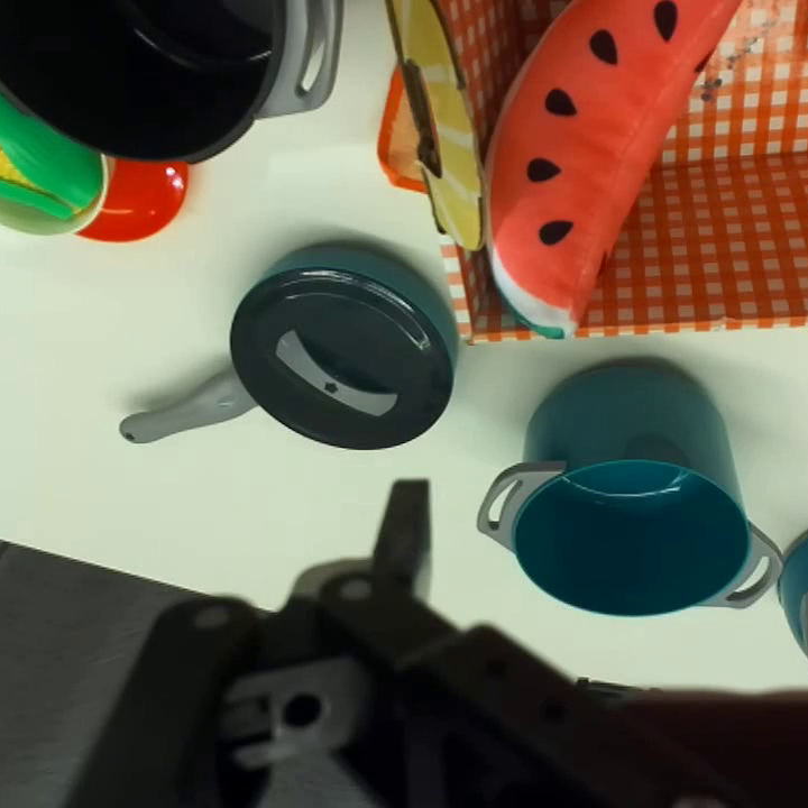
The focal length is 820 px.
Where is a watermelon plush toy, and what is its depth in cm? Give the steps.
Pixel: (596, 102)
Edges: (507, 99), (648, 171)
Size in the image = sqrt((648 - 507)^2 + (171 - 99)^2) = 158 px
True size ≈ 5.3 cm
Depth = focal length * true size / size in the image = 820 * 5.3 / 158 = 27.5 cm
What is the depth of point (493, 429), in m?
0.465
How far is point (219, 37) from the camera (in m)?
0.332
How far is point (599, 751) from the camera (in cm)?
7.8
